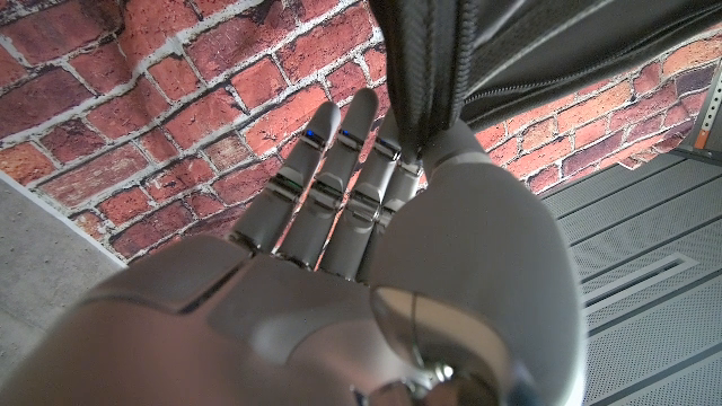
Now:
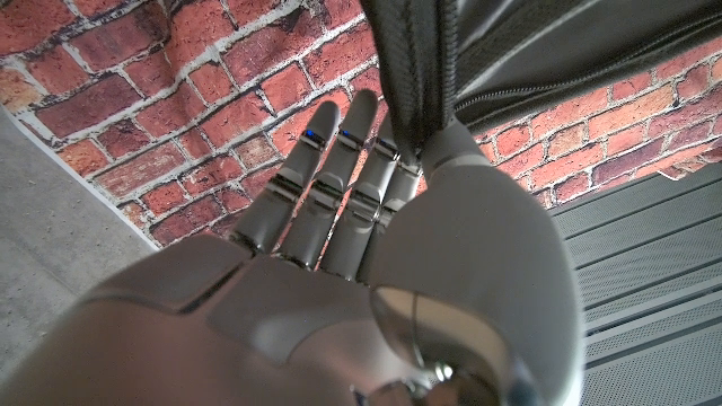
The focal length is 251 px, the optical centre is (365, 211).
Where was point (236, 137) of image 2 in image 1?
[205, 136]
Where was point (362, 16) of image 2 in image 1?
[339, 9]
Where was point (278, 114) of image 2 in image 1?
[250, 111]
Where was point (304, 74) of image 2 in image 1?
[277, 69]
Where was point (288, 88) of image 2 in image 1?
[261, 84]
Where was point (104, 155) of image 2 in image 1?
[49, 160]
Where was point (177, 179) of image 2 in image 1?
[140, 185]
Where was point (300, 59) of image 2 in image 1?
[273, 52]
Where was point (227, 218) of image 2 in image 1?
[198, 224]
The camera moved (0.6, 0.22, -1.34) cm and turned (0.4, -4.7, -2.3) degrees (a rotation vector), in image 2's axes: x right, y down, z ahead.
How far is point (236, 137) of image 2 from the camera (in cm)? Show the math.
In image 1: (205, 136)
Lens distortion: small
Corrected for the turn = (205, 136) rotated by (-0.4, 4.7, 2.3) degrees = (236, 136)
Shift in y = 136 − 137 = -1 px, too small to triangulate
Depth ≈ 53.6 cm
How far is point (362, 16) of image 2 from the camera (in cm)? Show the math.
In image 1: (339, 9)
Lens distortion: small, but non-square pixels can throw off triangulation
Depth ≈ 47.2 cm
